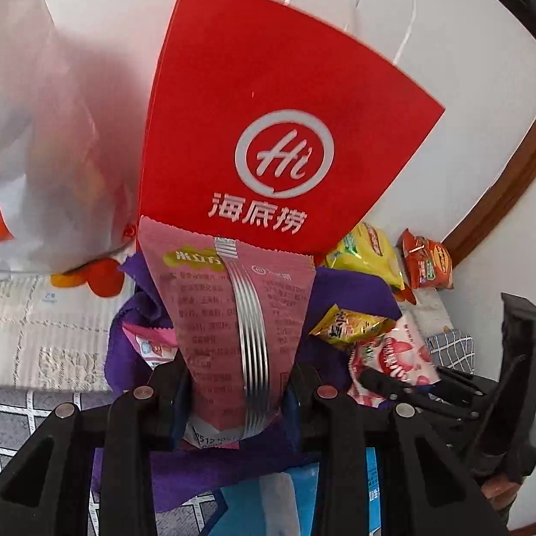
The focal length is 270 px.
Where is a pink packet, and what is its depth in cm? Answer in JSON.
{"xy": [226, 320], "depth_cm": 8.2}
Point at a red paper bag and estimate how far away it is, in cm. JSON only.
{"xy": [282, 117], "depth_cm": 16.7}
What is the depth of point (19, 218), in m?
0.147
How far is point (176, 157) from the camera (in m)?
0.188
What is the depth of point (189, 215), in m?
0.239
